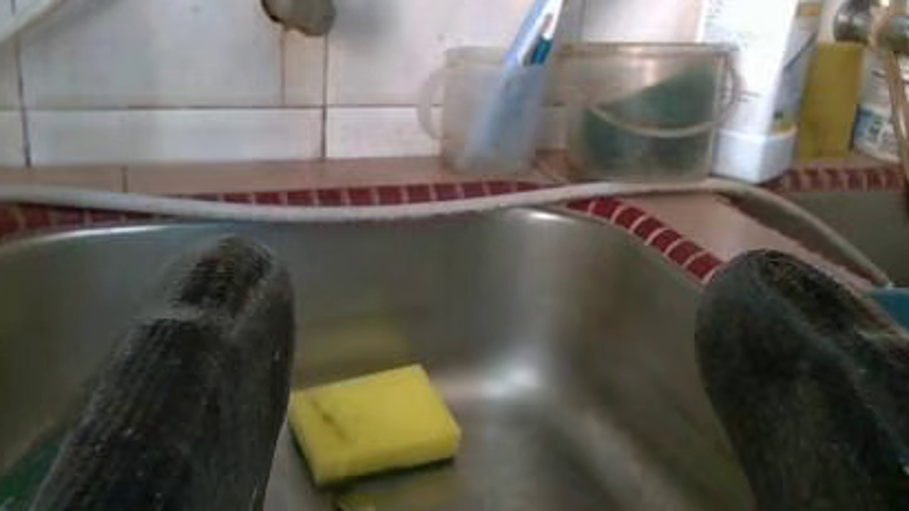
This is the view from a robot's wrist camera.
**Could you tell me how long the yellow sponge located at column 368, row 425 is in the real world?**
9.6 cm.

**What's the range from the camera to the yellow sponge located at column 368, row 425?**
55.0 cm.

